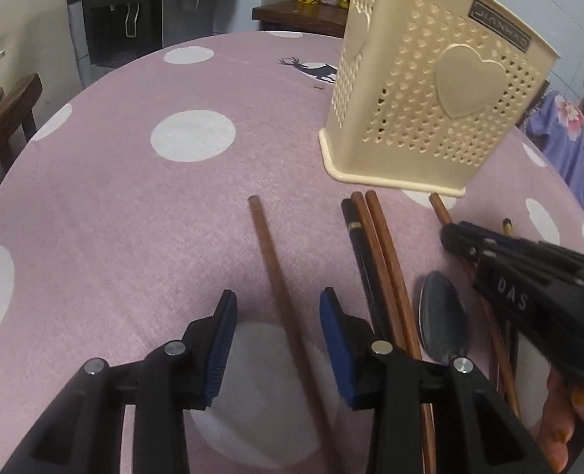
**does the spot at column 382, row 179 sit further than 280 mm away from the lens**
Nope.

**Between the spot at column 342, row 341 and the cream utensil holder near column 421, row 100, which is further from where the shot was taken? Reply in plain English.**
Between the cream utensil holder near column 421, row 100 and the spot at column 342, row 341, the object deeper in the scene is the cream utensil holder near column 421, row 100.

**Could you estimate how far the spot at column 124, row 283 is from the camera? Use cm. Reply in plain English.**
Relative to the camera, the spot at column 124, row 283 sits at a depth of 12.7 cm.

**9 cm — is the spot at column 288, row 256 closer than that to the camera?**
Nope.

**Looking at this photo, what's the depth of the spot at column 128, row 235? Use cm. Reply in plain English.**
From the viewpoint of this photo, the spot at column 128, row 235 is 14.3 cm away.

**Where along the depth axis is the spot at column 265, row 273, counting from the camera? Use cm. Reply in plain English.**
The spot at column 265, row 273 sits 14.5 cm from the camera.

